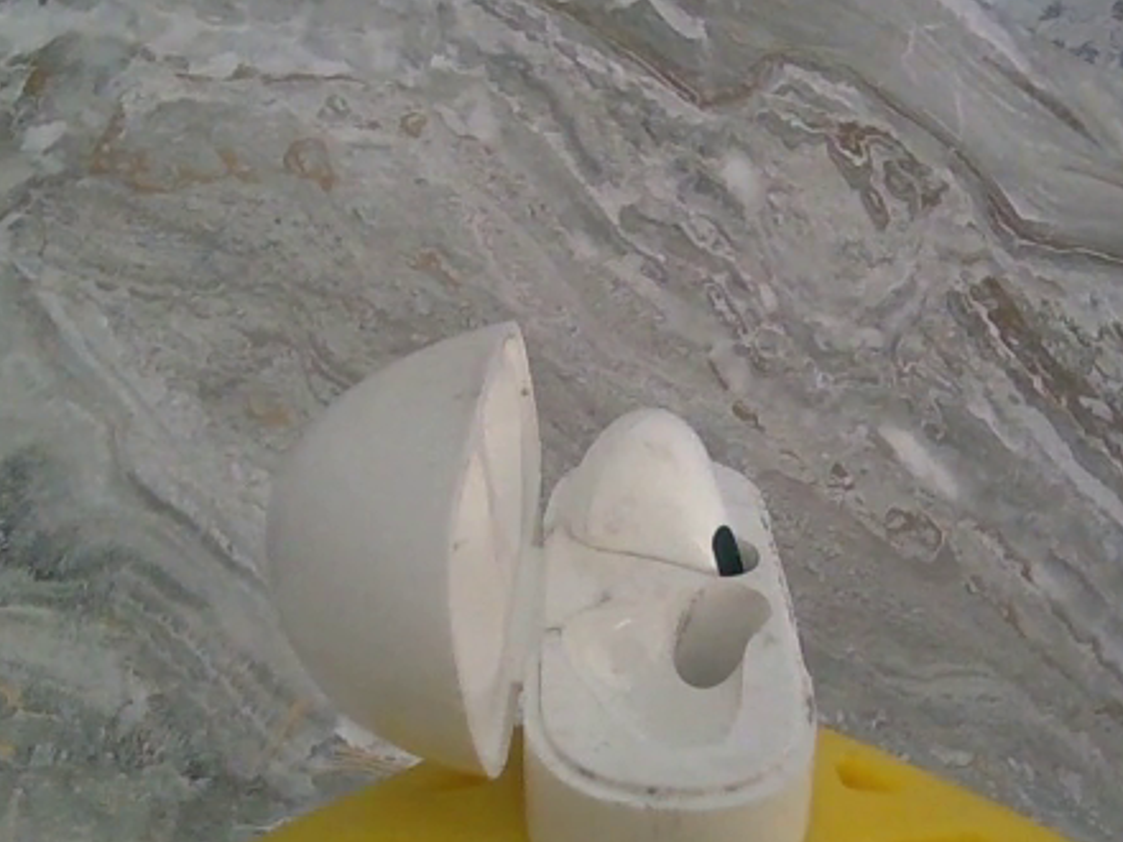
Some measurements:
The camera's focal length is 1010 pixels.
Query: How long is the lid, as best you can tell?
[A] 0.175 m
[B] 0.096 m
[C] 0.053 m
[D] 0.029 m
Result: D
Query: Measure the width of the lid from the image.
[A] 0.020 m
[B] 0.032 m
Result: A
